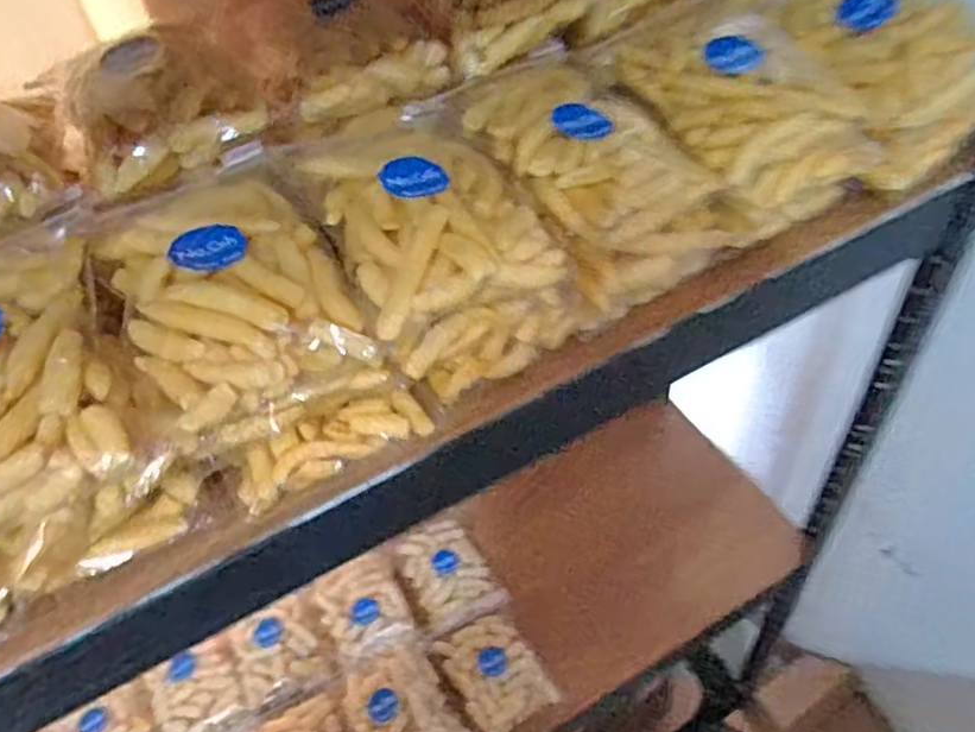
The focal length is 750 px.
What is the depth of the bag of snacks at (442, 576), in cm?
82.9
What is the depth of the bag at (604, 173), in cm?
37.2
